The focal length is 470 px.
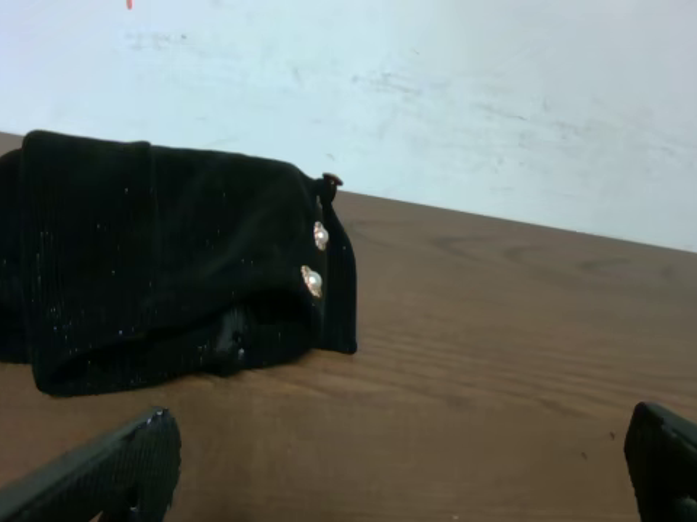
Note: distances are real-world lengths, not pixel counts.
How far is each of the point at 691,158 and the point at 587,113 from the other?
0.18 meters

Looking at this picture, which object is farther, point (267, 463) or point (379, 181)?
point (379, 181)

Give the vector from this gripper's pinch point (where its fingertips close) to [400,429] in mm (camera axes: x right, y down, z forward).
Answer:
(26, 77, 212)

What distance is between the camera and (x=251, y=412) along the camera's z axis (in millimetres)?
300

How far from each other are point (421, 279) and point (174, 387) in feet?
0.83

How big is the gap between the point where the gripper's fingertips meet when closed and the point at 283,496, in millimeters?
192

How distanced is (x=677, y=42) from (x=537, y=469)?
1.776 ft

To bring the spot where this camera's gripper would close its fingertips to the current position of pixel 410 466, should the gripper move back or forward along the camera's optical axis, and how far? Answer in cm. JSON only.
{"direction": "forward", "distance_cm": 19.0}

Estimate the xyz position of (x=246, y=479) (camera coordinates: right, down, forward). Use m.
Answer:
(-0.055, 0.119, 0.262)

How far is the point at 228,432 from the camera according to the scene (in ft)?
0.94

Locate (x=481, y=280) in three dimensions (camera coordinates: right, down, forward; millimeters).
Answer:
(142, 21, 491)

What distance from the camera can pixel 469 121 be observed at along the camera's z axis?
578 mm

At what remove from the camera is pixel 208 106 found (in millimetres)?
563

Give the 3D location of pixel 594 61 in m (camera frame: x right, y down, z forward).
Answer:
(0.298, -0.242, 0.542)

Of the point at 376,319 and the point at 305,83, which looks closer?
the point at 376,319

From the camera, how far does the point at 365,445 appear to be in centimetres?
29.3

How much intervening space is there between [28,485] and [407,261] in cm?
44.2

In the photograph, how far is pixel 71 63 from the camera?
0.54 m

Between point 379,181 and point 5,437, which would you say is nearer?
point 5,437

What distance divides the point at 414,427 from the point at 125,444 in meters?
0.26

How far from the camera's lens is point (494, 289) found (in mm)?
482

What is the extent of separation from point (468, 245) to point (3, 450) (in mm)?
453

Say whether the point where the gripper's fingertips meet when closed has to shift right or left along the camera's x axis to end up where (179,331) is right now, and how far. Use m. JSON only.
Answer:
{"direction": "left", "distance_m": 0.108}

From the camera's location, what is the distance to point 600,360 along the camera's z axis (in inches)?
16.21

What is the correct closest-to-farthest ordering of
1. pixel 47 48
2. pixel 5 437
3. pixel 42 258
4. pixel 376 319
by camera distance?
1. pixel 5 437
2. pixel 42 258
3. pixel 376 319
4. pixel 47 48

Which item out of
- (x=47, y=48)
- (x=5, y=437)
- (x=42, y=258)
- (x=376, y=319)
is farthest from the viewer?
(x=47, y=48)

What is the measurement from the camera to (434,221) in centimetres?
60.0
